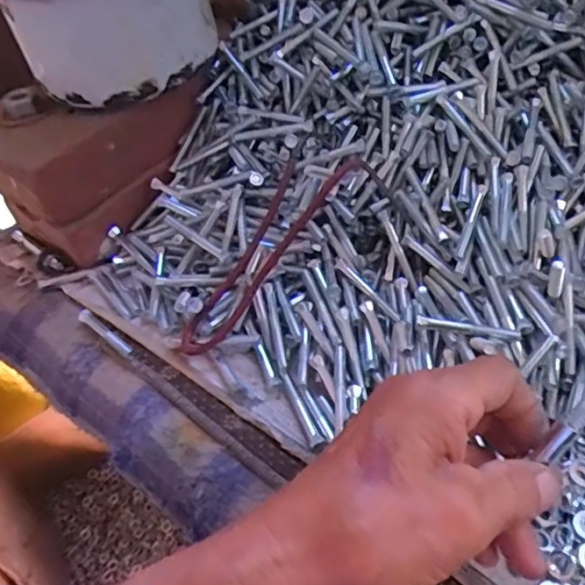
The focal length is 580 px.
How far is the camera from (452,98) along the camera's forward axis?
1.285 feet

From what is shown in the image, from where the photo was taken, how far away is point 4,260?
1.552ft

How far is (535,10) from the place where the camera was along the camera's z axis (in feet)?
1.27

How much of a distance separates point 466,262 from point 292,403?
13.7 cm

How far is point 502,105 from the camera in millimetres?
395

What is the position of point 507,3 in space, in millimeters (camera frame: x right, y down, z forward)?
(149, -200, 389)

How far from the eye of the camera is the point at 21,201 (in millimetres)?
439

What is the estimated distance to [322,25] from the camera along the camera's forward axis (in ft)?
1.38

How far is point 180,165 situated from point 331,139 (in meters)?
0.12

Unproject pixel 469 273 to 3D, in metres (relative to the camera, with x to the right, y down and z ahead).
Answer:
(0.110, -0.012, 0.357)

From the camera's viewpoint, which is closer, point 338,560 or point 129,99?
point 338,560

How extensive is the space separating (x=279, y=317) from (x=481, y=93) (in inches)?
8.27

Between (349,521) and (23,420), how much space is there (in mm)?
605

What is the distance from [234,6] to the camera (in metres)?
0.49

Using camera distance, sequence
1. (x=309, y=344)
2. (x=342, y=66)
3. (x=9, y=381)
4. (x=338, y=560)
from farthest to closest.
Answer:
(x=9, y=381)
(x=342, y=66)
(x=309, y=344)
(x=338, y=560)

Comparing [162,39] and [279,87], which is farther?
[279,87]

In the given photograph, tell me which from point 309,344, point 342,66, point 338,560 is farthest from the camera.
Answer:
point 342,66

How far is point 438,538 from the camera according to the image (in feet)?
0.66

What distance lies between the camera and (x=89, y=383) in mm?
383

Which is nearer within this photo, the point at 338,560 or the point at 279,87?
the point at 338,560

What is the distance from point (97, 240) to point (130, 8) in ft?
0.55

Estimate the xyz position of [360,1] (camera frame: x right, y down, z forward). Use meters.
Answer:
(0.050, -0.216, 0.422)

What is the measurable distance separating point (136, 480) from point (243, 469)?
7.0 centimetres
